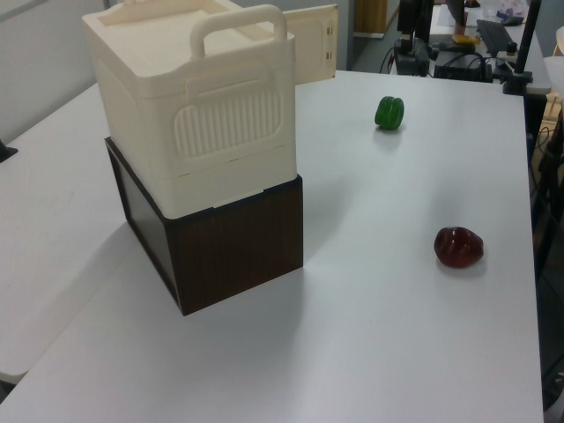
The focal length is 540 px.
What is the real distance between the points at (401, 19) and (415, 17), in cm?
3.6
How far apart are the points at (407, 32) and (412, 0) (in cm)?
5.8
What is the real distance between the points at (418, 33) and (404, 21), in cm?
10.3
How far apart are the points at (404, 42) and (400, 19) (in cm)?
5.1
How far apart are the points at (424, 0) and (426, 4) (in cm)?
3.6
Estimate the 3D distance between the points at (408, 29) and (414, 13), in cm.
5.0
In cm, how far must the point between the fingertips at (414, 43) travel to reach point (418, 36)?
4.4
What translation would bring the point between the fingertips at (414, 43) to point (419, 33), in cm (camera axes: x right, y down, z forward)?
1.6, -3.0, 2.8
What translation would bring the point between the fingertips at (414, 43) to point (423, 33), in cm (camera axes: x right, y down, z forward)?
2.5, -2.8, 2.4
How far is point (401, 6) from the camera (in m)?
1.026
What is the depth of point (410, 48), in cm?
108.1
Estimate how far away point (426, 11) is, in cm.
110.2
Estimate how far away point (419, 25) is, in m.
1.140
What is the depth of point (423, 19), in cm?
113.0
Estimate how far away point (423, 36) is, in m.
1.148
